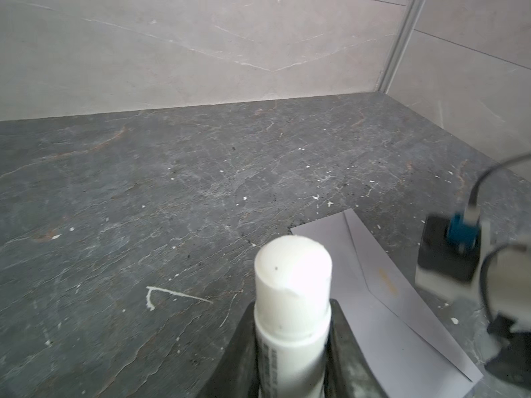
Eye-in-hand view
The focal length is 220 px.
Question: Is the strip of image to the left of the envelope wider than the strip to its right?
Answer: Yes

Question: If a banner gradually covered the image from the top down, which of the envelope or the translucent white cap near (292, 264) would be hidden first?
Answer: The translucent white cap

Question: If the translucent white cap near (292, 264) is struck on the side facing away from the envelope, which way does it get knocked from the camera's view, left or right?
Answer: Right

Question: Would the envelope need a longer hook than the translucent white cap near (292, 264) to pull it in to the camera?
Answer: Yes

Question: If a scanner read this picture from top to bottom, which of the envelope or the translucent white cap near (292, 264) would get scanned last?
Answer: The envelope

Question: Suppose a person claims the translucent white cap near (292, 264) is farther from the lens than the envelope. Is that person right or wrong?
Answer: Wrong

